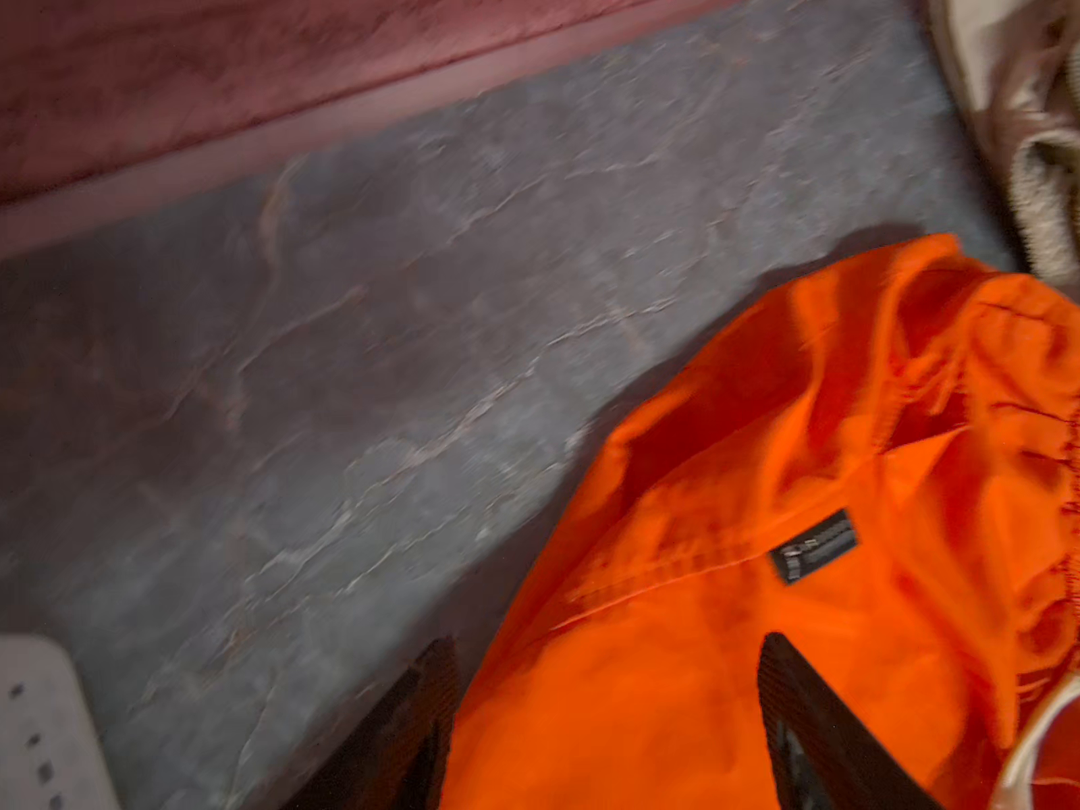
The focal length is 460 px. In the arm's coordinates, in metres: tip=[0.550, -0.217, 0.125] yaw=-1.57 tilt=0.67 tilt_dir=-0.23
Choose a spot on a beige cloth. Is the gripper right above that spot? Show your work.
Beige cloth: at (1073, 77)
Where the gripper would land: (564, 589)
Gap right in the picture: about 0.278 m
Gap up in the picture: about 0.245 m
Picture right, in the arm's axes = (cos(yaw), sin(yaw)) = (cos(-1.57), sin(-1.57)) = (0.001, -1.000)
Picture up, in the arm's axes = (-sin(yaw), cos(yaw)) = (1.000, 0.001)
Move = gap right * picture right + gap up * picture up = 0.278 * (0.001, -1.000) + 0.245 * (1.000, 0.001) = (0.245, -0.278) m
Target = tip + move = (0.550, -0.217) + (0.245, -0.278) = (0.795, -0.495) m
Distance to move = sqrt(0.245^2 + (-0.278)^2) = 0.371 m
Lined up (within 0.02 m)? 0.371 >= 0.02, so no
